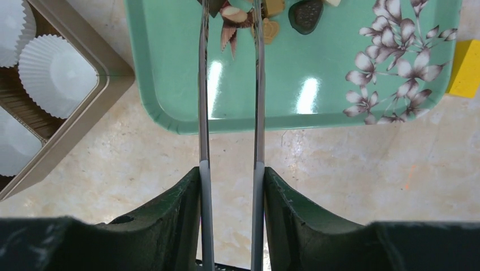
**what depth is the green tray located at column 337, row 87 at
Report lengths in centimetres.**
25.6 cm

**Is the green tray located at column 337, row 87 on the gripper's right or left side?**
right

